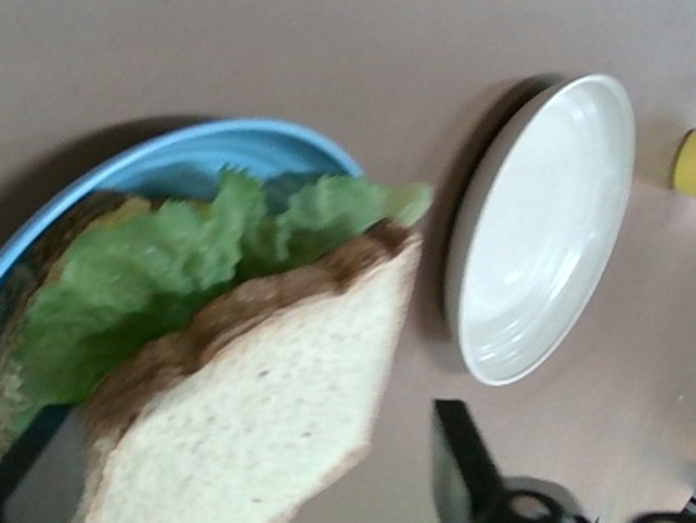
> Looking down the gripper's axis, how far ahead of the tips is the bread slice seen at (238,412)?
1.1 inches
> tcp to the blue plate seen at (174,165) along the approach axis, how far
3.1 inches
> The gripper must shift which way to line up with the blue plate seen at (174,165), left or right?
Left
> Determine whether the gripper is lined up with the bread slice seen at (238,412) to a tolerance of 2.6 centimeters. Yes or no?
Yes
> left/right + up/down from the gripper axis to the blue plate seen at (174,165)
Left by 1.3 inches / up by 2.1 inches
